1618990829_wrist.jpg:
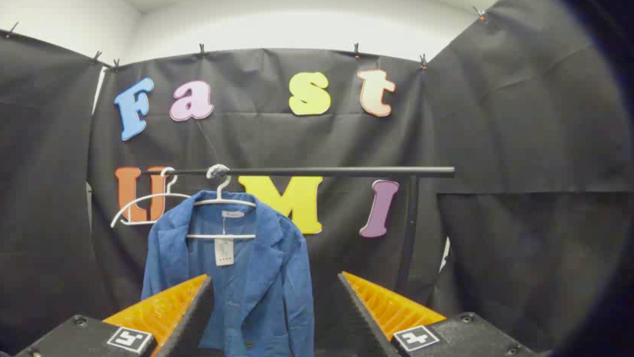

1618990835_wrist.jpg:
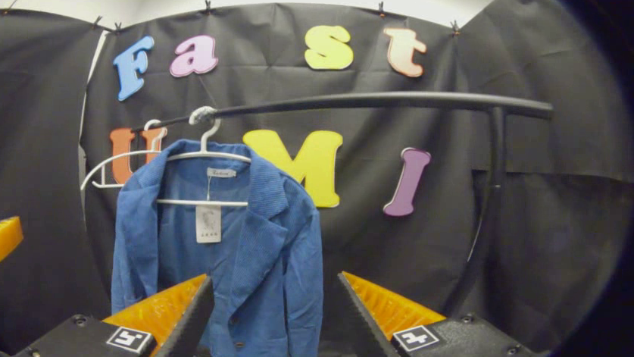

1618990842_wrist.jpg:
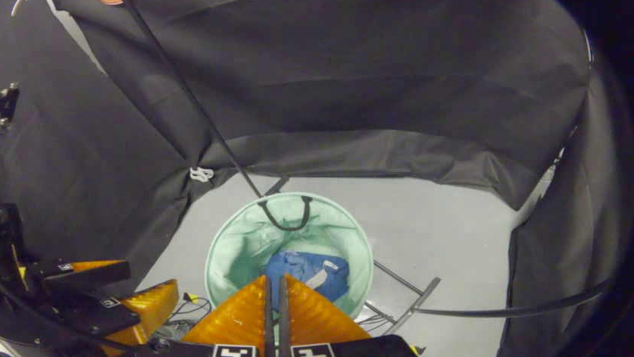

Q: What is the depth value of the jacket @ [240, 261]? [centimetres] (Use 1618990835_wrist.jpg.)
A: Approx. 39 cm
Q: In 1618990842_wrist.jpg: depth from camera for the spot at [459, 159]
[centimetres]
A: Approx. 86 cm
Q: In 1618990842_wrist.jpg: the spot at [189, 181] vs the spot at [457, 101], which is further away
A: The spot at [189, 181]
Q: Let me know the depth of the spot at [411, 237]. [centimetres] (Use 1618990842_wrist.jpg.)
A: Approx. 79 cm
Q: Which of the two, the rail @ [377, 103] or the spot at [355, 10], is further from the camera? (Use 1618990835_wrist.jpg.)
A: The spot at [355, 10]
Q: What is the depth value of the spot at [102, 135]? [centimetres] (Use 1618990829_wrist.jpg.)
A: Approx. 83 cm
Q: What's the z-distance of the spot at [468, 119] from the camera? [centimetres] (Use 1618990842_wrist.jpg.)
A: Approx. 75 cm
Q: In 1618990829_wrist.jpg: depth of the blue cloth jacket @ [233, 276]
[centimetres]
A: Approx. 57 cm
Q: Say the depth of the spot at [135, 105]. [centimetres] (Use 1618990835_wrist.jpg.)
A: Approx. 76 cm
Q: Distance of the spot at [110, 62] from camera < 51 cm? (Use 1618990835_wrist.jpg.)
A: No
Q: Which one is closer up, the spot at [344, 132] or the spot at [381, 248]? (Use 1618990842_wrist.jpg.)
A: The spot at [381, 248]
